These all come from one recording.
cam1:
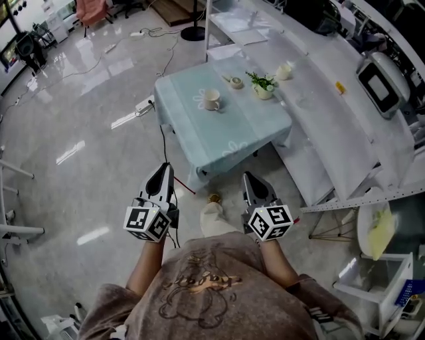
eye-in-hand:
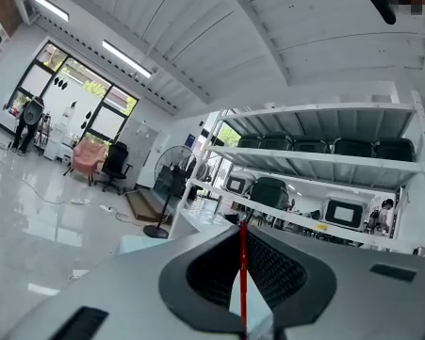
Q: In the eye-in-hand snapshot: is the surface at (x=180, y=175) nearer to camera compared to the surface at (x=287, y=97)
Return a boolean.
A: False
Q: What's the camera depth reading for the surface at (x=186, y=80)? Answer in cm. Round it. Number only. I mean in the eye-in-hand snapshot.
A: 276
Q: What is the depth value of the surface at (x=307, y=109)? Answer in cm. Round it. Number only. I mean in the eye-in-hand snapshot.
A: 90
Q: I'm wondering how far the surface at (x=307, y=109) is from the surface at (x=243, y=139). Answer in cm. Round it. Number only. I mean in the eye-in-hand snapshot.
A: 72
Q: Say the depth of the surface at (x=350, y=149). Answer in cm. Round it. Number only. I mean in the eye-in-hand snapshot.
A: 67
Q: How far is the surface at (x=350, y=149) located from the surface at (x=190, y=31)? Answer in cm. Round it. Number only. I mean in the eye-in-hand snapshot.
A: 254
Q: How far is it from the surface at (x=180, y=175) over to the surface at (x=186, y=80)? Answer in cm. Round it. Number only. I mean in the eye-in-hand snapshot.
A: 207
